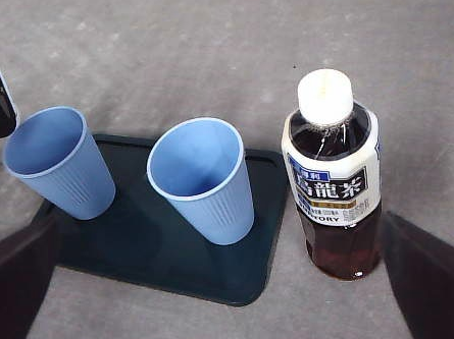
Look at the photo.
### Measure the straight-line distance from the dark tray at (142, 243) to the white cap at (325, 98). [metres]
Around 0.272m, point to point.

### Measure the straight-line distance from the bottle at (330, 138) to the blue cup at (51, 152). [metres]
Around 0.311m, point to point.

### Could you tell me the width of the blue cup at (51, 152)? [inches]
My estimate is 2.9in.

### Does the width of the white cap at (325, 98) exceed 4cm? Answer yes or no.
no

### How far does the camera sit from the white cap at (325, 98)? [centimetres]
25.9cm or so.

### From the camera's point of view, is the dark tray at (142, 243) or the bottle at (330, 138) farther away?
The more distant is the dark tray.

